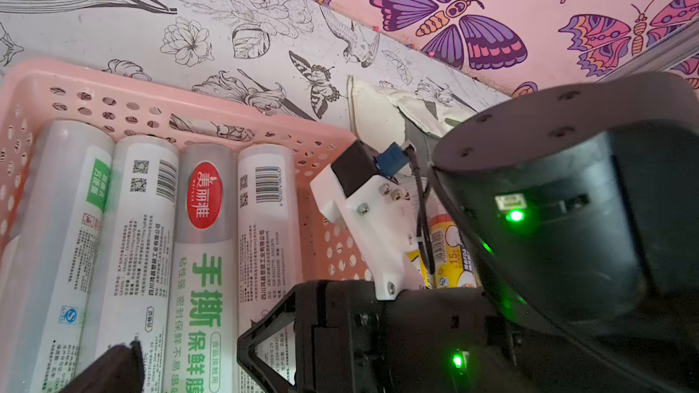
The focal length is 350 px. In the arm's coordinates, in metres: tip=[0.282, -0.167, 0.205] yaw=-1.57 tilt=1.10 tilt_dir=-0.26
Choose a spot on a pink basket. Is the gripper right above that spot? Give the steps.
Pink basket: pixel (3, 199)
Going straight down, the gripper lands at: (193, 387)
Gap right in the picture: about -0.123 m
Gap up in the picture: about 0.085 m
Picture right, in the arm's axes = (cos(yaw), sin(yaw)) = (cos(-1.57), sin(-1.57)) = (0.001, -1.000)
Picture up, in the arm's axes = (-sin(yaw), cos(yaw)) = (1.000, 0.001)
Move = gap right * picture right + gap up * picture up = -0.123 * (0.001, -1.000) + 0.085 * (1.000, 0.001) = (0.085, 0.123) m
Goal = tip + move = (0.282, -0.167) + (0.085, 0.123) = (0.367, -0.044) m
Distance to move = sqrt(0.085^2 + 0.123^2) = 0.150 m
Lined up (within 0.02 m)? 0.150 >= 0.02, so no
